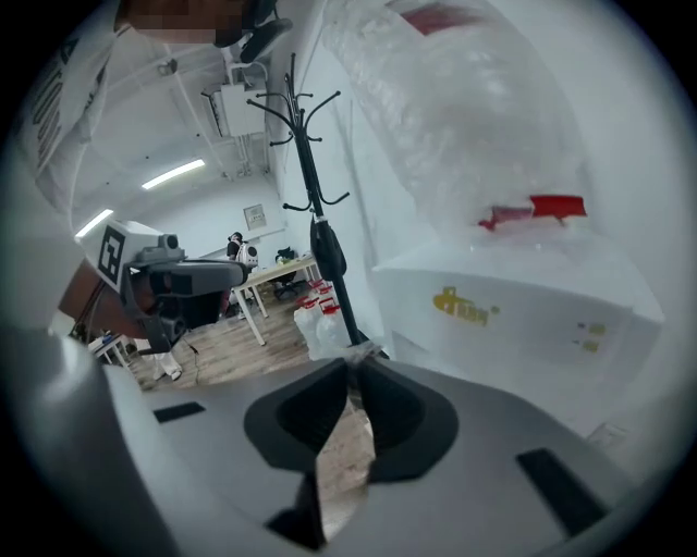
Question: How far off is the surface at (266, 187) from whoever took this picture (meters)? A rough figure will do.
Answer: 3.4 metres

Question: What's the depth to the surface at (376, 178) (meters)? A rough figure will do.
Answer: 0.6 metres

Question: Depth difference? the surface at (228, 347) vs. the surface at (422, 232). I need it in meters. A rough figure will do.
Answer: 1.2 metres

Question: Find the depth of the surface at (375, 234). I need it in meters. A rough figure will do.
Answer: 0.8 metres

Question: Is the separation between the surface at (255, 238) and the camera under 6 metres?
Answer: yes

